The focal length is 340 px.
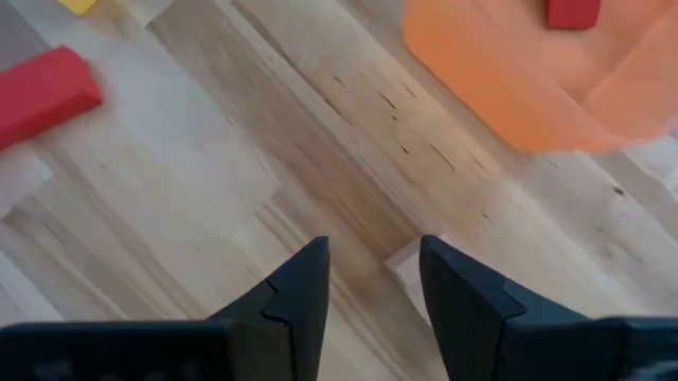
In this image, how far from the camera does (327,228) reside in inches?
7.39

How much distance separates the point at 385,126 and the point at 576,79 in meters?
0.120

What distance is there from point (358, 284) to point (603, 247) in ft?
0.467

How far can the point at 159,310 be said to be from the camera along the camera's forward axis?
178 mm

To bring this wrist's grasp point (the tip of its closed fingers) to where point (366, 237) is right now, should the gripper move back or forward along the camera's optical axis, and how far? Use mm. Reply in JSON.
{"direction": "forward", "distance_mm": 79}

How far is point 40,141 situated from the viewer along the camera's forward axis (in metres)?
0.182

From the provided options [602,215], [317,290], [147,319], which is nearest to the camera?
[317,290]

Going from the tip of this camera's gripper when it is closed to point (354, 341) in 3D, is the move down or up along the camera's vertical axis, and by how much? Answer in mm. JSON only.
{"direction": "down", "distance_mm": 61}

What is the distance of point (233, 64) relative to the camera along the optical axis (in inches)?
7.61

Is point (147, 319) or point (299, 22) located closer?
point (147, 319)

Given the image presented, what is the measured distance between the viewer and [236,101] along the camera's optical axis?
0.191m

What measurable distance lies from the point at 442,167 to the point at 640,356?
16.3cm

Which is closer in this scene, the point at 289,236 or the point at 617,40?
the point at 289,236

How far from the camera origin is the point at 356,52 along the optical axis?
0.198 metres

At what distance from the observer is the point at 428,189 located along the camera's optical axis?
0.193m

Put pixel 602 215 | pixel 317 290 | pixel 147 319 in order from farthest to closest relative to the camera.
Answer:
pixel 602 215 → pixel 147 319 → pixel 317 290

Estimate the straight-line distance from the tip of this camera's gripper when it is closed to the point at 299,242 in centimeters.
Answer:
8.5

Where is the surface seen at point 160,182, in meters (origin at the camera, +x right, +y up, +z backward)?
(-0.100, 0.005, -0.185)

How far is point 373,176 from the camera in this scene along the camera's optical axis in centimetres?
19.2

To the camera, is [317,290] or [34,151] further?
[34,151]

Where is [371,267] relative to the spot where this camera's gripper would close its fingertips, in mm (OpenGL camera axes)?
(3, -22, -78)

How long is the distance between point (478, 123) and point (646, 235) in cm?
11.8

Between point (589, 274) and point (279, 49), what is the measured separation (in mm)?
218

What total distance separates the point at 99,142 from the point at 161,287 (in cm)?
8.5

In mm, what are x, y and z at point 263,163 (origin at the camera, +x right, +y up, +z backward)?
(-46, 16, -189)

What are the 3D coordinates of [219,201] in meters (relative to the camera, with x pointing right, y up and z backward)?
(-0.068, -0.005, -0.186)

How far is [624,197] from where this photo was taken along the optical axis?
19.9cm
